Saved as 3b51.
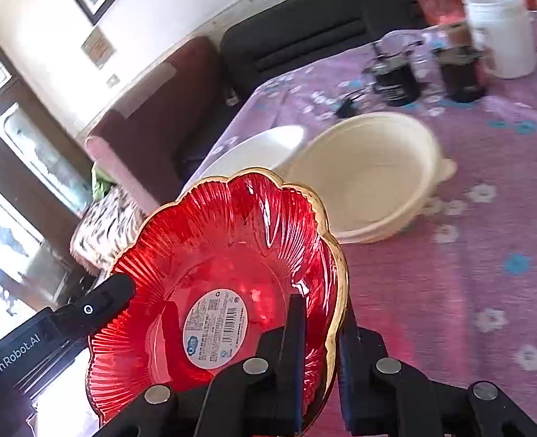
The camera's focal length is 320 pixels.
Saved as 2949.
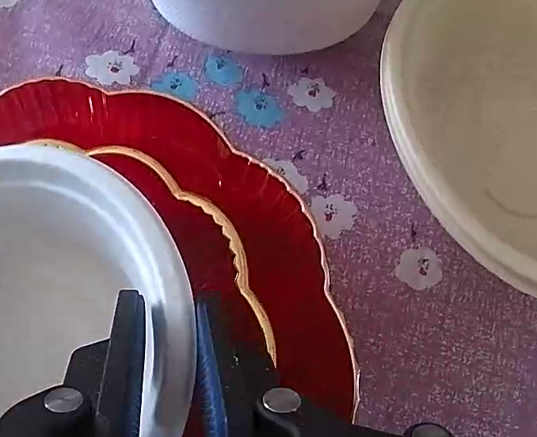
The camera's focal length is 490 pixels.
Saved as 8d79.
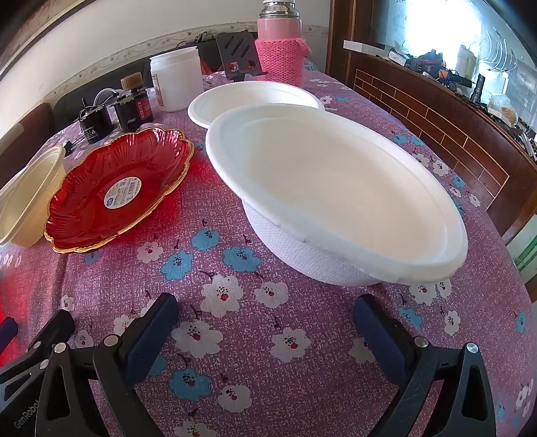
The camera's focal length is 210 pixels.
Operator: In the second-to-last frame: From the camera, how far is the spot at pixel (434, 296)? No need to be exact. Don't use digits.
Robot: Seventeen centimetres
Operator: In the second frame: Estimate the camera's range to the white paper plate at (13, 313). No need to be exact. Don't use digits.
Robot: Fifteen centimetres
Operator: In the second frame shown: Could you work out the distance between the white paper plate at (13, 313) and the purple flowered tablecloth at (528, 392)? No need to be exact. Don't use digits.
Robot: Nineteen centimetres
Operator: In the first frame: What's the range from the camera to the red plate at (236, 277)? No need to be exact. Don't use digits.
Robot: Sixteen centimetres
